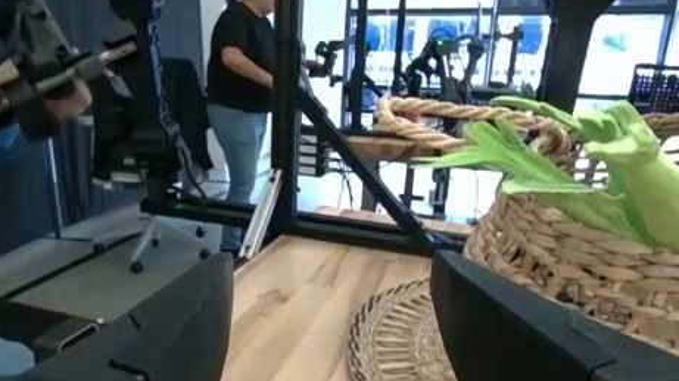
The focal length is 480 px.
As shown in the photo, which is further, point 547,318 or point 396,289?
point 396,289

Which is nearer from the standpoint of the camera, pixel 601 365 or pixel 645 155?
pixel 601 365

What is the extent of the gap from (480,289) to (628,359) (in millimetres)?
27

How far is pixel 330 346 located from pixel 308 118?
38.6 centimetres

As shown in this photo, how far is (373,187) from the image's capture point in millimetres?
718

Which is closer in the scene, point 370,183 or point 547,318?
point 547,318

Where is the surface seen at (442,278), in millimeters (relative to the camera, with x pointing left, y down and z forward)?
(-22, 19, 103)

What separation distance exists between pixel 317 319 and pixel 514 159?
326 mm

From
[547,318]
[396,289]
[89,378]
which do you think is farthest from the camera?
[396,289]

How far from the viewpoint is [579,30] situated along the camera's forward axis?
573 millimetres

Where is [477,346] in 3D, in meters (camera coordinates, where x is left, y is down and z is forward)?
(-0.025, 0.028, 0.088)

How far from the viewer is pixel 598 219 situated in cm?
25.7

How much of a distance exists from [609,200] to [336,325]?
335mm

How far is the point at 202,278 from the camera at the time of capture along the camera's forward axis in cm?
8.7

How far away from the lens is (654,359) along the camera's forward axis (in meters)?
0.064

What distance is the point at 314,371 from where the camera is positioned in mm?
437

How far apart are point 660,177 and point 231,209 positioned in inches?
29.51

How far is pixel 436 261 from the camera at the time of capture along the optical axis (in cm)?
10.8

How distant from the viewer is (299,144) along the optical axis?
78.0 centimetres

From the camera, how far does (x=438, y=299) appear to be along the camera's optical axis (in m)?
0.106

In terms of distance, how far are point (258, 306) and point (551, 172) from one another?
1.261 ft

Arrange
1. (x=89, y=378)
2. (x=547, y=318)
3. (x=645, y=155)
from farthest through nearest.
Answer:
1. (x=645, y=155)
2. (x=547, y=318)
3. (x=89, y=378)

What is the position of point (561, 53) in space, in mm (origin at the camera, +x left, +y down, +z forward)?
(-258, -160, 583)
